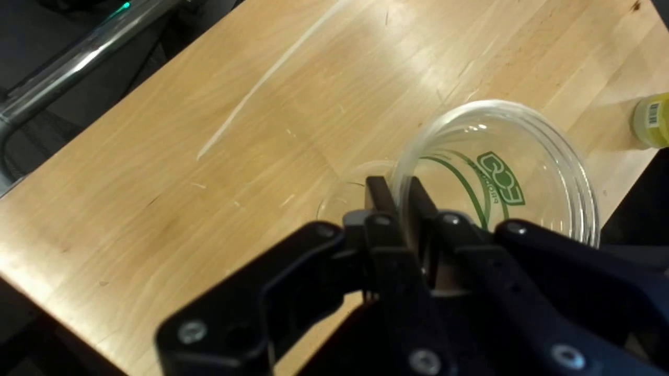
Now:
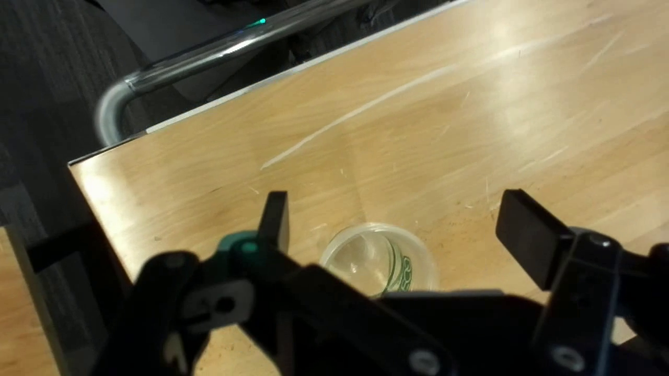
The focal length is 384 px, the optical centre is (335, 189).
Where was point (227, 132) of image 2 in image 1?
[141, 130]
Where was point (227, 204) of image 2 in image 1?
[174, 213]
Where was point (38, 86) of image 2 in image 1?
out of view
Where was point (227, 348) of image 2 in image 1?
hidden
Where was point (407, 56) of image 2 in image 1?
out of view
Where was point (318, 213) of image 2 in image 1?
[281, 186]
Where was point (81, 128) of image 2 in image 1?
out of view
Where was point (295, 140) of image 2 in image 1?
[225, 114]
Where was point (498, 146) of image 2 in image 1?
[435, 54]
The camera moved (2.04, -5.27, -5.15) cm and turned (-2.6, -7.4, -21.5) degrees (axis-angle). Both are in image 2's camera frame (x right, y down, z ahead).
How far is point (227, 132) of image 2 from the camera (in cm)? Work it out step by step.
Match in image 1: (141, 130)
Lens distortion: small
Corrected for the turn = (141, 130) rotated by (2.6, 7.4, 21.5) degrees = (233, 60)
Parallax in y = 60 - 132 = -72 px
Pixels from centre = 60 - 189 = -129 px
Depth = (focal length * move down - pixels from centre * move ahead) / parallax = (384 * (-5.27) - (-129) * (-5.15)) / (-72) = (-2023.68 - 664.35) / (-72) = -2688.03 / (-72) = 37.3 cm
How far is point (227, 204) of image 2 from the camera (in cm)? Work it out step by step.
Match in image 1: (174, 213)
Lens distortion: small
Corrected for the turn = (174, 213) rotated by (2.6, 7.4, 21.5) degrees = (234, 146)
Parallax in y = 146 - 204 = -58 px
Pixels from centre = 146 - 189 = -43 px
Depth = (focal length * move down - pixels from centre * move ahead) / parallax = (384 * (-5.27) - (-43) * (-5.15)) / (-58) = (-2023.68 - 221.45) / (-58) = -2245.13 / (-58) = 38.7 cm
